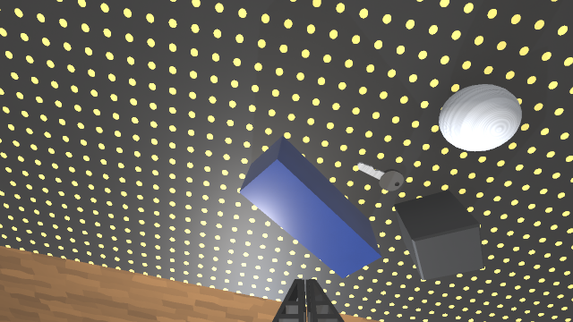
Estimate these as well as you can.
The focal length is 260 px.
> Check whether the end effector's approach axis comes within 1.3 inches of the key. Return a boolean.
False
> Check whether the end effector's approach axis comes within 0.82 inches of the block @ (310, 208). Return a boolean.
True
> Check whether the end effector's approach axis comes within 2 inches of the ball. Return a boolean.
False
